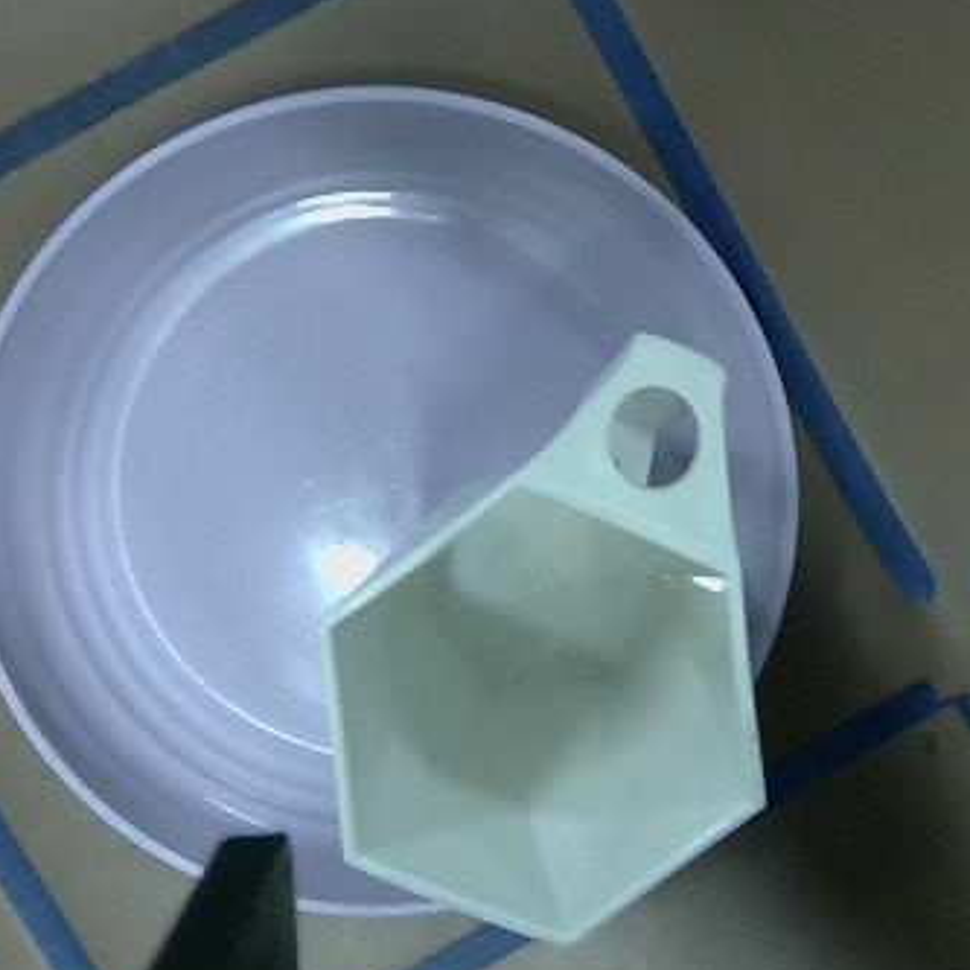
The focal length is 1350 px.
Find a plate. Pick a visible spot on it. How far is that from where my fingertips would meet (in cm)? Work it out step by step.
Where the fingertips would meet: pixel (712, 847), depth ~ 16.0 cm
Plate: pixel (330, 307), depth ~ 33.9 cm
Forward = object depth - fingertip depth = 33.9 - 16.0 = 17.9 cm
Right of the fingertips ~ -8.3 cm
Down from the fingertips ~ -7.1 cm
Straight-line distance = sqrt(forward**2 + right**2 + down**2) = sqrt(17.9**2 + (-8.3)**2 + (-7.1)**2) = 21.0 cm
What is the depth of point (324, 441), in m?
0.341
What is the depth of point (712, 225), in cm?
34.7
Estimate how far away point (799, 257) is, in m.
0.349
